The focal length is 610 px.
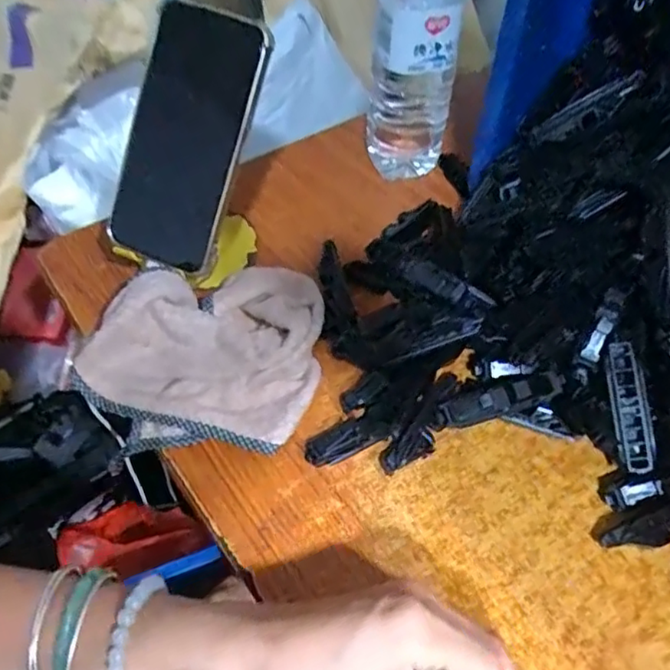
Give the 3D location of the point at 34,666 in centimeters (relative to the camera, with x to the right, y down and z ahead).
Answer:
(-13.6, 15.0, 27.7)

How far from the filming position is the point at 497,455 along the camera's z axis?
38.0 centimetres

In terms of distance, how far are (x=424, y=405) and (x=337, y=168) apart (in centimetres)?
25.9

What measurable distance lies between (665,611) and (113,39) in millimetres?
700

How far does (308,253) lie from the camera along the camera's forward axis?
0.523 meters

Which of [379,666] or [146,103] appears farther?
[146,103]

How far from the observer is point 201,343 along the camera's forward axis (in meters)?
0.396

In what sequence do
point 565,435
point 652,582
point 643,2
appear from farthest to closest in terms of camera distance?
point 643,2
point 565,435
point 652,582

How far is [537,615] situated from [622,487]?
0.292 ft

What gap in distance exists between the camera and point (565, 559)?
339 millimetres

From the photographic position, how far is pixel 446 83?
49.8cm

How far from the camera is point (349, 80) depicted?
88.3 cm

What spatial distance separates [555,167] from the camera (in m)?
0.440

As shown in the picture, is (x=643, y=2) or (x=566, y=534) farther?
(x=643, y=2)

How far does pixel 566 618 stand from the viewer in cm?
32.0

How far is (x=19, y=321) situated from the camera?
82.9cm

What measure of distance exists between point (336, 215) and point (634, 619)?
0.355 meters

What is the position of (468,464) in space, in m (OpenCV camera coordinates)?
(0.082, 0.080, 0.376)

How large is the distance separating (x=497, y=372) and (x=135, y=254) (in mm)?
267

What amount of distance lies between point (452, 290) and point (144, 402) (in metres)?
0.216

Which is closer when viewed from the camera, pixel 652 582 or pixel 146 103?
pixel 652 582

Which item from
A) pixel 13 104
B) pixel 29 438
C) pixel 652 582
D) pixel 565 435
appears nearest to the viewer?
pixel 652 582

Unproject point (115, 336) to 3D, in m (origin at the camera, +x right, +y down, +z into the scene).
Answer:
(-0.142, 0.001, 0.395)
